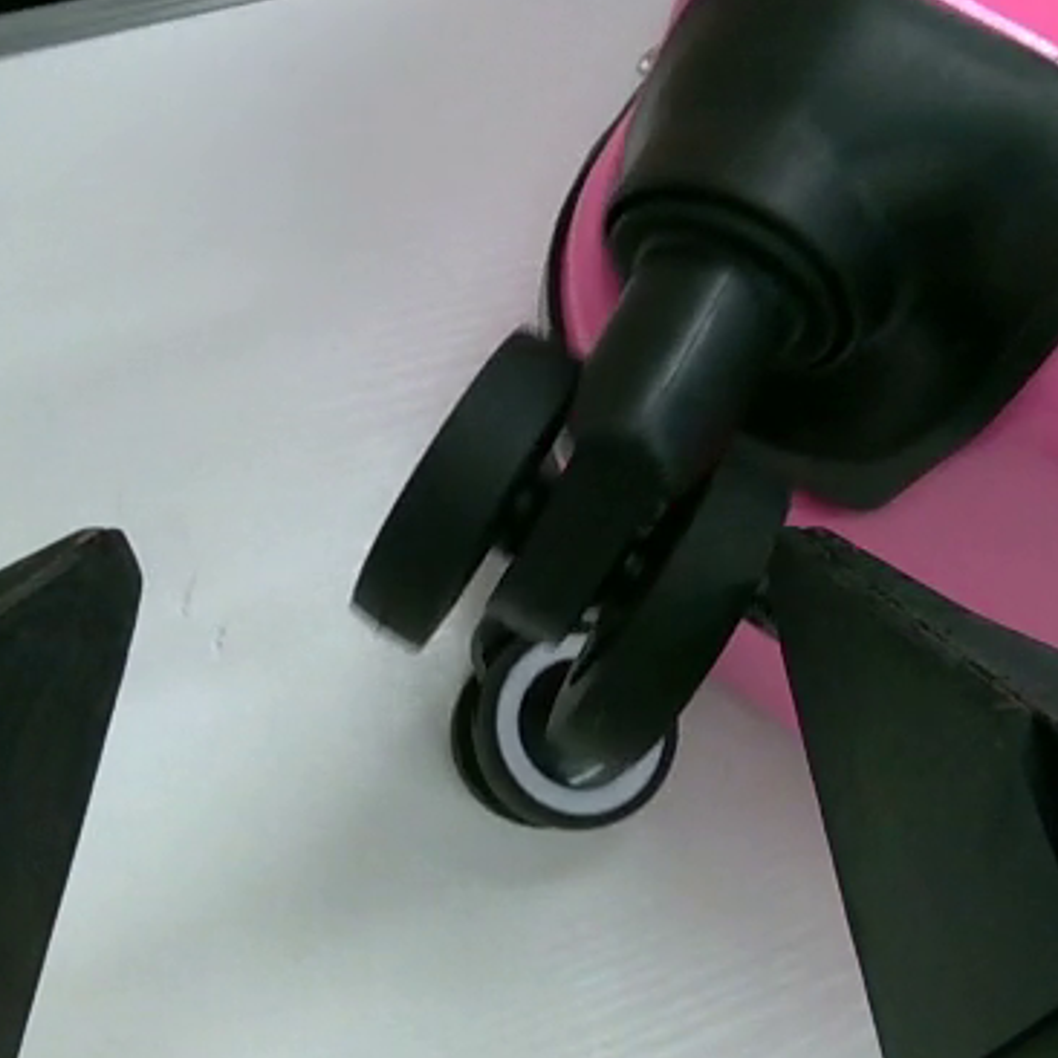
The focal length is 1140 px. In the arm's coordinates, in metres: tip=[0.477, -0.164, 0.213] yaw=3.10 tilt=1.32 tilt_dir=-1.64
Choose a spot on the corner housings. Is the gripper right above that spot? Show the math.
Corner housings: pixel (877, 209)
Spot straight below the gripper: (403, 770)
Error right in the image ~ 0.061 m
Error up in the image ~ 0.049 m
Image right, in the arm's axes = (cos(yaw), sin(yaw)) = (cos(3.10), sin(3.10)) = (-0.999, 0.042)
Image up, in the arm's axes = (-sin(yaw), cos(yaw)) = (-0.042, -0.999)
Move = error right * image right + error up * image up = 0.061 * (-0.999, 0.042) + 0.049 * (-0.042, -0.999) = (-0.063, -0.046) m
Goal = tip + move = (0.477, -0.164) + (-0.063, -0.046) = (0.414, -0.210) m
Distance to move = sqrt((-0.063)**2 + (-0.046)**2) = 0.078 m
Lined up (within 0.02 m)? 0.078 >= 0.02, so no
